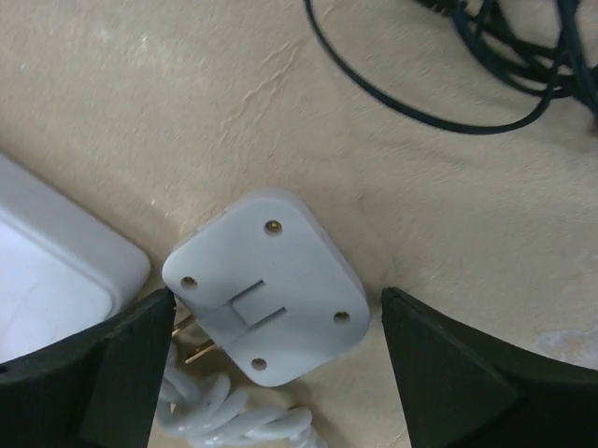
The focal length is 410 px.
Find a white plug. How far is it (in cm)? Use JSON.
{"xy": [258, 273], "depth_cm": 13.2}
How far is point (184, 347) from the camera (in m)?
0.16
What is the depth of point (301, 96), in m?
0.13
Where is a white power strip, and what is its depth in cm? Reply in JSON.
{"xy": [30, 271], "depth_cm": 12.5}
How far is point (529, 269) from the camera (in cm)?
14.5
